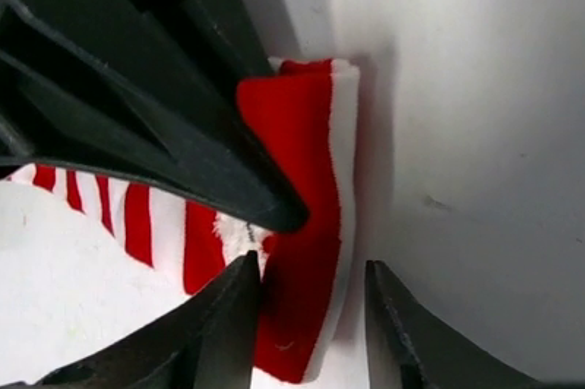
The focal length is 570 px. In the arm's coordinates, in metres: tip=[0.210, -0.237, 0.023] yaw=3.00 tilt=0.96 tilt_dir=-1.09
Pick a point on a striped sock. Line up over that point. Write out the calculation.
Striped sock: at (307, 141)
Spot straight below the gripper: (311, 270)
Offset right in the image ≈ 0.004 m
Offset up in the image ≈ 0.034 m
Image right, in the arm's axes = (cos(yaw), sin(yaw)) = (cos(3.00), sin(3.00)) = (-0.990, 0.141)
Image up, in the arm's axes = (-sin(yaw), cos(yaw)) = (-0.141, -0.990)
Move = offset right × image right + offset up × image up = 0.004 × (-0.990, 0.141) + 0.034 × (-0.141, -0.990) = (-0.009, -0.033) m
Target = tip + move = (0.210, -0.237) + (-0.009, -0.033) = (0.201, -0.270) m
Length of the move = √((-0.009)² + (-0.033)²) = 0.034 m
Lined up before the move (within 0.02 m)? 0.034 ≥ 0.02, so no
